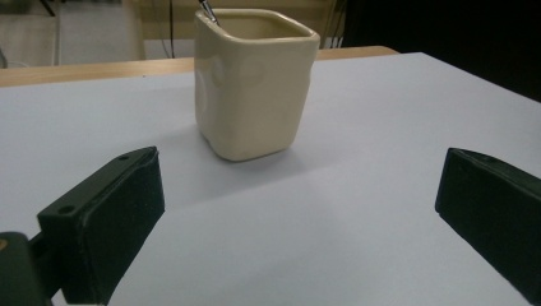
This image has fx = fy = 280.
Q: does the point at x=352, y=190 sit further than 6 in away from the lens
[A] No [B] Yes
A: [B] Yes
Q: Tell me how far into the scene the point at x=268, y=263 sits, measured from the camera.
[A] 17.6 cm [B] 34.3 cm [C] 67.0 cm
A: [A] 17.6 cm
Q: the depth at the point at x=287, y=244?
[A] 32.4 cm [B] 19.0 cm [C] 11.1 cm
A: [B] 19.0 cm
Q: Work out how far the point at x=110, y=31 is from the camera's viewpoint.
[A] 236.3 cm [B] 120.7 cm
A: [A] 236.3 cm
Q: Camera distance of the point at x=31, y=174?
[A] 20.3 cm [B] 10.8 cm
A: [A] 20.3 cm
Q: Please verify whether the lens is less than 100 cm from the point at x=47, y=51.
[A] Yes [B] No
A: [B] No
